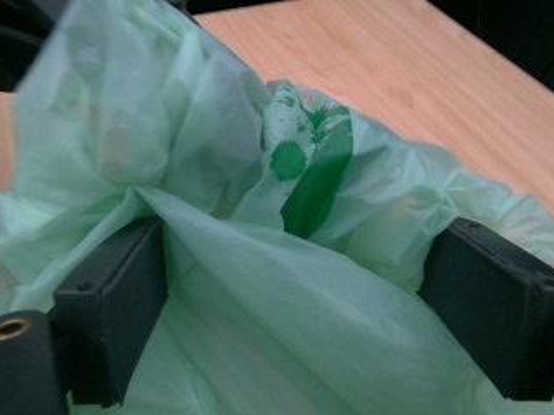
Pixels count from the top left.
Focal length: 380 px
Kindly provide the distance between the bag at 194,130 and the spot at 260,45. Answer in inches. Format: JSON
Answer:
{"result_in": 16.6}
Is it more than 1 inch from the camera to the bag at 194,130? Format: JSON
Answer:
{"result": true}
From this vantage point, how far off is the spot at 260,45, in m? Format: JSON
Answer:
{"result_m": 0.458}
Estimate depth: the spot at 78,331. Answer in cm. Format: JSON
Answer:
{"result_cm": 6.2}
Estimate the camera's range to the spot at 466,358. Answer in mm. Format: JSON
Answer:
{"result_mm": 88}
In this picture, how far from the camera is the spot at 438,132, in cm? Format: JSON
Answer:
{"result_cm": 39.7}
